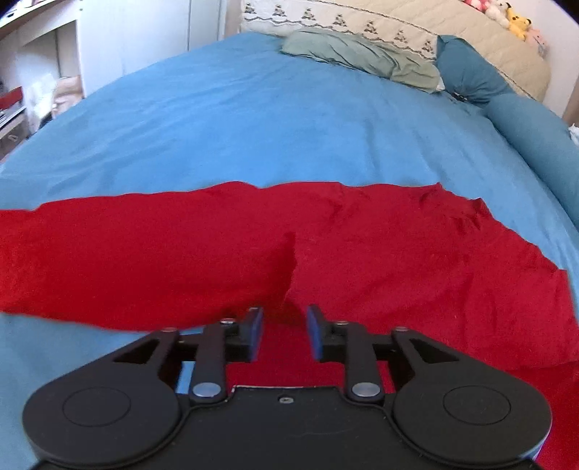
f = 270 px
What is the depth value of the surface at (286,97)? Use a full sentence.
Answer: The surface at (286,97) is at a depth of 17.0 inches.
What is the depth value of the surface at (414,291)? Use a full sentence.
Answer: The surface at (414,291) is at a depth of 7.9 inches.
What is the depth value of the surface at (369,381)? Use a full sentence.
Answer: The surface at (369,381) is at a depth of 2.6 inches.
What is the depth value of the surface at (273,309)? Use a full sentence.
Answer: The surface at (273,309) is at a depth of 7.0 inches.
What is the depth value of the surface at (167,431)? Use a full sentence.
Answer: The surface at (167,431) is at a depth of 1.7 inches.
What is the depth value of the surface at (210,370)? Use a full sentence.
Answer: The surface at (210,370) is at a depth of 2.7 inches.
